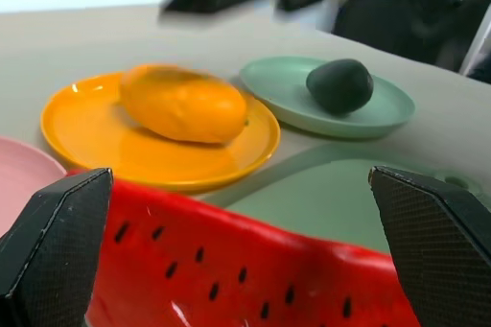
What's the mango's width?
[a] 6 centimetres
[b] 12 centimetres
a
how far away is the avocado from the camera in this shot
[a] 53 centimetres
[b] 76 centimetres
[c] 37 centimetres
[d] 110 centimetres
c
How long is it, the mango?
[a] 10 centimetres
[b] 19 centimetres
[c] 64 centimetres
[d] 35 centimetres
a
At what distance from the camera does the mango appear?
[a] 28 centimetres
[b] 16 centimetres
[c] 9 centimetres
a
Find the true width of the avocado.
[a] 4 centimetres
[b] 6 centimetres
b
